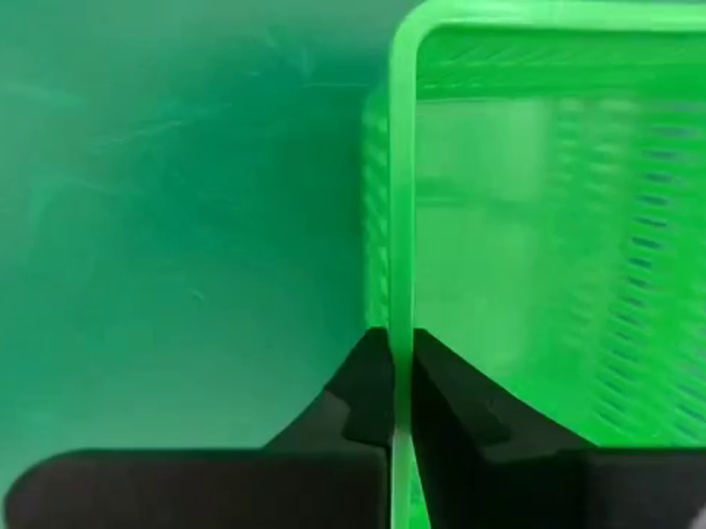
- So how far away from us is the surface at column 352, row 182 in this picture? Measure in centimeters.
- 13.9 cm
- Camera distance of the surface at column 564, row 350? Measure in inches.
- 6.9 in
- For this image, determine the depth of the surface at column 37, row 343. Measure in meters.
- 0.139 m
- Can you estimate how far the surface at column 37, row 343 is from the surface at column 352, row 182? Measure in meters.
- 0.104 m
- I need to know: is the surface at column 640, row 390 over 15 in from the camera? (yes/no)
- no
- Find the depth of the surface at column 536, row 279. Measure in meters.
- 0.165 m
